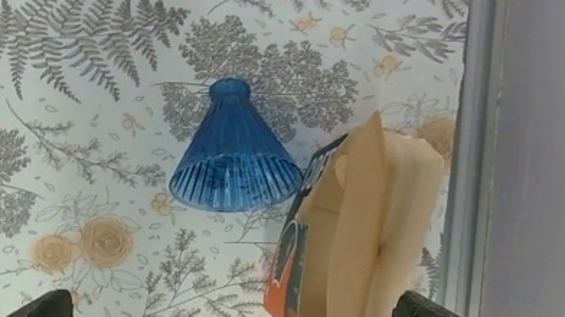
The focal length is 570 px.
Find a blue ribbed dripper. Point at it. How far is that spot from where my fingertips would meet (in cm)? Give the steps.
Where the fingertips would meet: pixel (230, 305), depth ≈ 14.9 cm
Blue ribbed dripper: pixel (235, 167), depth ≈ 44.2 cm
Ahead = object depth − fingertip depth = 44.2 − 14.9 = 29.3 cm
Right of the fingertips ≈ 0.0 cm
Down from the fingertips ≈ -7.3 cm
Straight-line distance = √(ahead² + right² + down²) = √(29.3² + 0.0² + (-7.3)²) = 30.2 cm
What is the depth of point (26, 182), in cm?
43.0
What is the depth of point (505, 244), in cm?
48.6
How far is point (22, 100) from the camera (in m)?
0.427
